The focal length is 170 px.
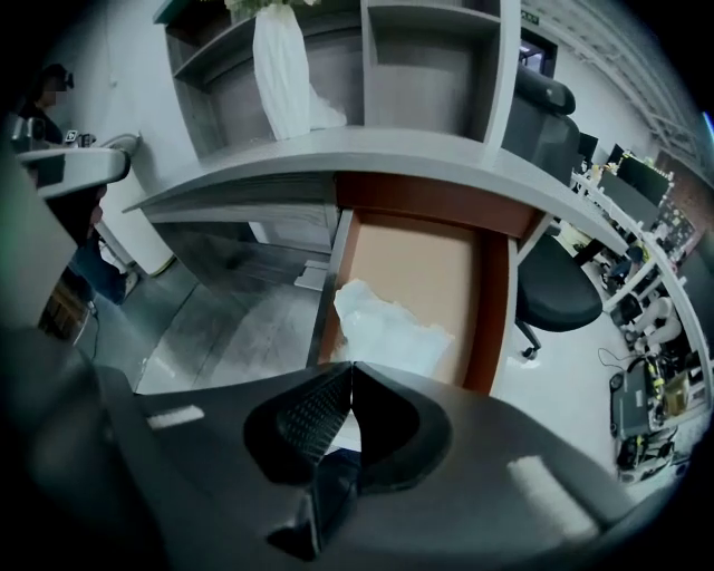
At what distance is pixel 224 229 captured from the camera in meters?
0.609

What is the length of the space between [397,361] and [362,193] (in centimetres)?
14.8

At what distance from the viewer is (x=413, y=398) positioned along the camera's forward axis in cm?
6.2

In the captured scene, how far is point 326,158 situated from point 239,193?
14.5cm

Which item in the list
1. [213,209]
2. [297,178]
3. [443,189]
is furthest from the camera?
[213,209]

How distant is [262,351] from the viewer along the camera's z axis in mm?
758

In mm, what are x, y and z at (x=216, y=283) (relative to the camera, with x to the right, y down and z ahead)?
(-638, 14, 664)

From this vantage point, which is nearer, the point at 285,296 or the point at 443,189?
the point at 443,189

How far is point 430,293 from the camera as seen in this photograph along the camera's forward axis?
19.6 centimetres

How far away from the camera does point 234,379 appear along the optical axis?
70.7 centimetres

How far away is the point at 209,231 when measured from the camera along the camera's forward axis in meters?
0.542

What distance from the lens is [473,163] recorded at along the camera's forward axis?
80 mm

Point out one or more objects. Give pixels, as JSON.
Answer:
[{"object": "vase", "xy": [281, 67]}]

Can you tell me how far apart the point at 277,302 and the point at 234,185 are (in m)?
0.771

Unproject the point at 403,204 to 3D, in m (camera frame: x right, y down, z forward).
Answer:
(0.045, -0.069, 0.143)

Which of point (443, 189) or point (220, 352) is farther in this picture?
point (220, 352)

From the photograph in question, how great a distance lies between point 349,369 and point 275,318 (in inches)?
32.93

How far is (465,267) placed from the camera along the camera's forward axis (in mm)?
194
